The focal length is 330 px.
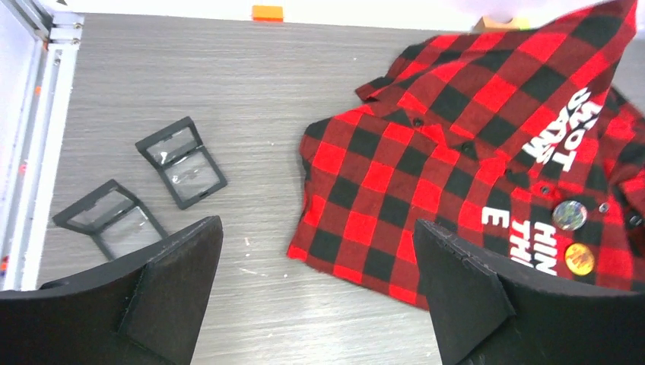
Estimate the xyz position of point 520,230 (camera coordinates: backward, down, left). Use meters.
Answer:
(-0.489, 0.070, -0.297)

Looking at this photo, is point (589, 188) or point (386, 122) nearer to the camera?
point (386, 122)

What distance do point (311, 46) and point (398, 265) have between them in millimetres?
381

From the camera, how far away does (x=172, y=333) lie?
0.099 metres

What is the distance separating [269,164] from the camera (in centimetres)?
47.2

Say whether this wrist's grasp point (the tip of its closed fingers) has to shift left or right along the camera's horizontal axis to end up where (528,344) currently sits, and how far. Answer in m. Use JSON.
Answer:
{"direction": "right", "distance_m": 0.046}

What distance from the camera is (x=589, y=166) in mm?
514

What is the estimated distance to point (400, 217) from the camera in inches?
18.37

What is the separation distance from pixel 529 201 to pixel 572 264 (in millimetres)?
108

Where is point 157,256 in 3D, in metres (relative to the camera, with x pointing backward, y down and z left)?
(-0.093, 0.021, 0.047)

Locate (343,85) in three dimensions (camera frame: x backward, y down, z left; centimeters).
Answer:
(-53.7, -16.0, -3.4)

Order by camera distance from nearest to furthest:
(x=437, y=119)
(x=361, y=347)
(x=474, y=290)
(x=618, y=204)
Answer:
(x=474, y=290), (x=361, y=347), (x=437, y=119), (x=618, y=204)

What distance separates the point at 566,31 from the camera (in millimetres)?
393

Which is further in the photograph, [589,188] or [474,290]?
[589,188]

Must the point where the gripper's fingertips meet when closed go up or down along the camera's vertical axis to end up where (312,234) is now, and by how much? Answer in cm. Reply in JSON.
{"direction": "down", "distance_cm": 5.0}

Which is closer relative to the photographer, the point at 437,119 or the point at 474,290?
the point at 474,290

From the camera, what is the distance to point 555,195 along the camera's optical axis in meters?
0.515

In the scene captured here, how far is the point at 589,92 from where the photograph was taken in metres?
0.431

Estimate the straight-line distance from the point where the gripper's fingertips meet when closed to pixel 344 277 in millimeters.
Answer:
298

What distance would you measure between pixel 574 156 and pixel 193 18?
656mm

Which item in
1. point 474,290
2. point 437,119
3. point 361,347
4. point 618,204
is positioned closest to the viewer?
point 474,290

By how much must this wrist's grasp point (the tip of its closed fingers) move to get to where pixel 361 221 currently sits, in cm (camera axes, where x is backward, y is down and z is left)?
(-30.8, 3.5, -5.7)

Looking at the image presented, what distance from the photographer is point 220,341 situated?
39.1 cm

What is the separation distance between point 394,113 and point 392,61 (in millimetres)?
160

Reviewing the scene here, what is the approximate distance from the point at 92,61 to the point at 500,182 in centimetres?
64.3

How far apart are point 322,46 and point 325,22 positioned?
0.058 m

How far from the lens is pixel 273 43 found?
1.786 feet
